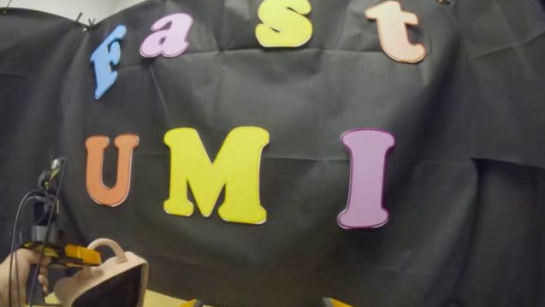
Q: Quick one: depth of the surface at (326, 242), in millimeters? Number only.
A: 794
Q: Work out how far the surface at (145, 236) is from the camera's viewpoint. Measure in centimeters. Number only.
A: 85.6
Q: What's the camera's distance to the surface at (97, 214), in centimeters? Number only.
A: 89.7
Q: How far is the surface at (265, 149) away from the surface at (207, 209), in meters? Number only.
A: 0.277
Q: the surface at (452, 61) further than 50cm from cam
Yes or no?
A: Yes.
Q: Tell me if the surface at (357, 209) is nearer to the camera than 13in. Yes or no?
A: No.
